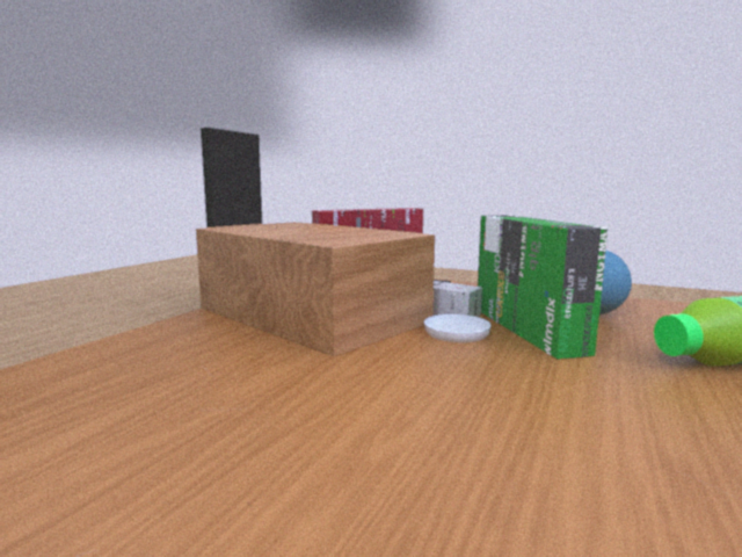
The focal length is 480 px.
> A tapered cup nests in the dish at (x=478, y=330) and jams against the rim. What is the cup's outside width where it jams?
2in
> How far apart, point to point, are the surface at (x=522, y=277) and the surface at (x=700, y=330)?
5in
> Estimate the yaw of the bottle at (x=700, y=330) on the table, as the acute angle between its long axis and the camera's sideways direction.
14°
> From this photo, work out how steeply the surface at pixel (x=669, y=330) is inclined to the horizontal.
90°
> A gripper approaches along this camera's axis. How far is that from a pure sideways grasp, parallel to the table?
11°
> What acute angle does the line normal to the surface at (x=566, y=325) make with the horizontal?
0°
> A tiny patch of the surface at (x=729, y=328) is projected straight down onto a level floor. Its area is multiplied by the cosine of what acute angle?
69°
